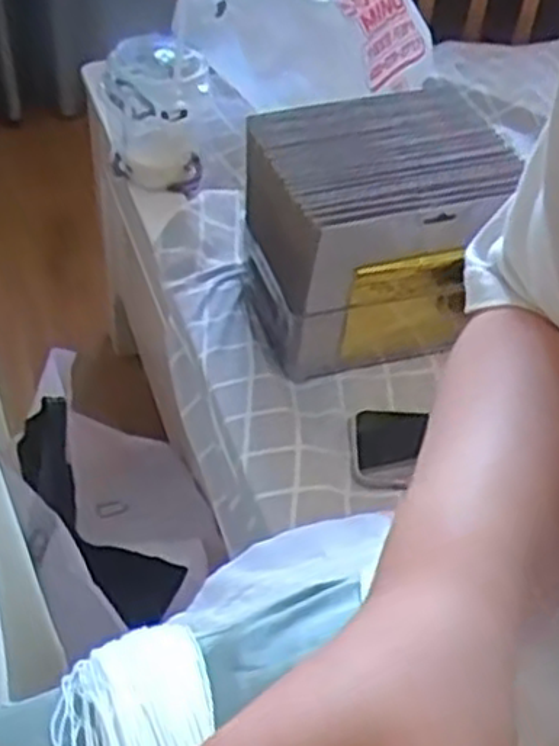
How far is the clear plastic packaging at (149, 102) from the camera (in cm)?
92.0
